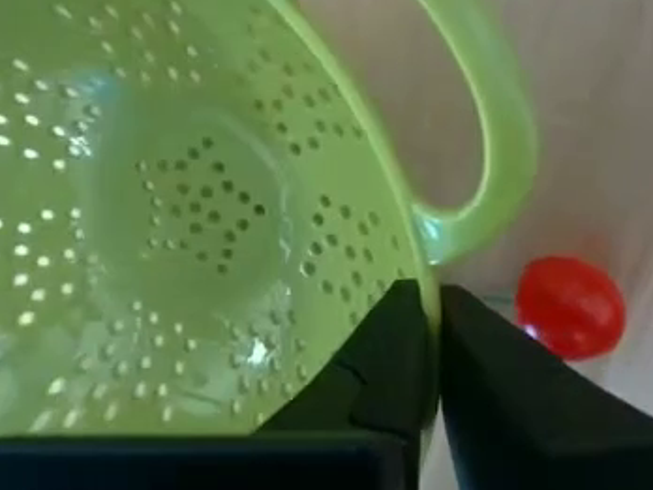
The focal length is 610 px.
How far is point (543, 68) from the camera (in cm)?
13.9
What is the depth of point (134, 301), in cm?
15.8
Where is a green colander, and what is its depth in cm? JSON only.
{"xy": [87, 179], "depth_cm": 15.3}
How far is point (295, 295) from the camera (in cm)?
14.8
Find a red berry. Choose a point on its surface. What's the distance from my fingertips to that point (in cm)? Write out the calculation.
Where the fingertips would meet: at (429, 309), depth ≈ 11.0 cm
Red berry: at (571, 305), depth ≈ 13.4 cm
Ahead = object depth − fingertip depth = 13.4 − 11.0 = 2.4 cm
Right of the fingertips ≈ 3.4 cm
Down from the fingertips ≈ 0.3 cm
Total distance = √(ahead² + right² + down²) = √(2.4² + 3.4² + 0.3²) = 4.2 cm
